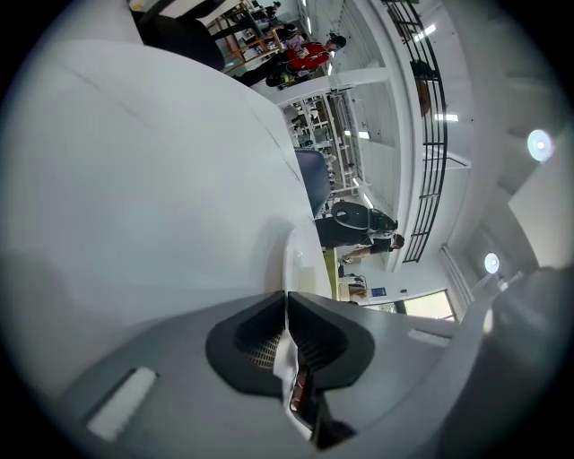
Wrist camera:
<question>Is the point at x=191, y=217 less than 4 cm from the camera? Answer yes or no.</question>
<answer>No.</answer>
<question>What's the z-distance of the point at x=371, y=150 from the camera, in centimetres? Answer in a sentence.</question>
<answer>The range from the camera to the point at x=371, y=150 is 333.3 cm.</answer>
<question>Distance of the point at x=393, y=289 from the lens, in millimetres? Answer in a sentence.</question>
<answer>The point at x=393, y=289 has a depth from the camera of 3401 mm.</answer>
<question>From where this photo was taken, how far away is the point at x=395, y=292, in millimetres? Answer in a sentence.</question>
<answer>In this image, the depth of the point at x=395, y=292 is roughly 3309 mm.</answer>
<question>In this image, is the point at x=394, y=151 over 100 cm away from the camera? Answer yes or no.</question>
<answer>Yes.</answer>
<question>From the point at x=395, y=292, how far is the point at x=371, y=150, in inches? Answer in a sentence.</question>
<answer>The actual distance between the point at x=395, y=292 and the point at x=371, y=150 is close to 174.3 in.</answer>
